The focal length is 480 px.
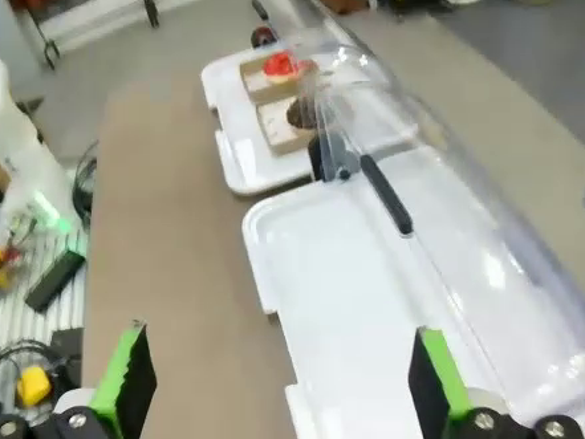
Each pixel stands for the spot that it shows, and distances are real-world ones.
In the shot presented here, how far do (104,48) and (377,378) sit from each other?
13.677 ft

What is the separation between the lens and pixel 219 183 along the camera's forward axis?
2.499 ft

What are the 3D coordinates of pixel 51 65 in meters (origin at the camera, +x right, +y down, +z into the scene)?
(-2.243, -1.457, 3.943)

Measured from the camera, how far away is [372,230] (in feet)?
2.022

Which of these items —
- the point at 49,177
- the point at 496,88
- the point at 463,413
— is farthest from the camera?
the point at 496,88

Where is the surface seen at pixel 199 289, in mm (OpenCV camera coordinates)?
(-122, 93, 622)

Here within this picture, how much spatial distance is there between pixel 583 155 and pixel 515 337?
197.6 cm

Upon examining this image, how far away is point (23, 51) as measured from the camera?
3.637 m

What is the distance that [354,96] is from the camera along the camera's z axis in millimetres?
538

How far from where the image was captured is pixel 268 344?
54.3 centimetres

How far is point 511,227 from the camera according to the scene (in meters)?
0.380

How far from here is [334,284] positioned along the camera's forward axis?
1.871 ft

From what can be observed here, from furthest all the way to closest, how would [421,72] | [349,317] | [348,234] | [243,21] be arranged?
[243,21], [421,72], [348,234], [349,317]

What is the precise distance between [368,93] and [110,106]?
29.05 inches

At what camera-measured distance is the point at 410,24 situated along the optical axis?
116.70 inches

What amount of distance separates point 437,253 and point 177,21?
4.015m

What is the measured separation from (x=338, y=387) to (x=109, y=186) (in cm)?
57.3

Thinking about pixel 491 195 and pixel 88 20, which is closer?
pixel 491 195

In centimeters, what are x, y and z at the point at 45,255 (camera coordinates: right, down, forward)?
(-54.6, 8.0, 96.6)

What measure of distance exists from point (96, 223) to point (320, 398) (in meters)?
0.502

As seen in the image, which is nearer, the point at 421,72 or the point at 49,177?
the point at 49,177

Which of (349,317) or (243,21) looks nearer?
(349,317)

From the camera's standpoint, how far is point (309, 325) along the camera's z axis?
0.539 metres
